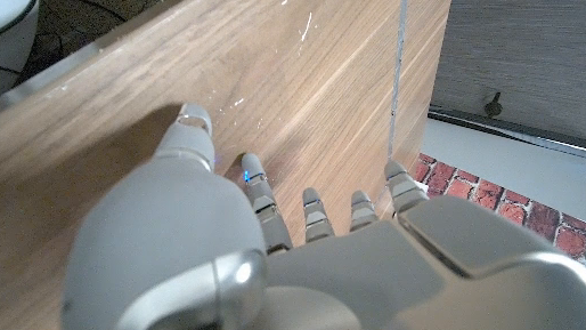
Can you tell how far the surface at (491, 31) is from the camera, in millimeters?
Approx. 1435 millimeters.
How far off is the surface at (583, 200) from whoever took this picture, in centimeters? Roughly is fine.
Approx. 137 centimeters.
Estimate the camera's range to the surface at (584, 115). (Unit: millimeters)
Approx. 1410 millimeters.
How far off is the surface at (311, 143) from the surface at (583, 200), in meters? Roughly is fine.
Approx. 1.85 meters.
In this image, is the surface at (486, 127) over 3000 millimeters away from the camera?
No.
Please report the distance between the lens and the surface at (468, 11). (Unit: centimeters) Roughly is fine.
Approx. 145 centimeters.
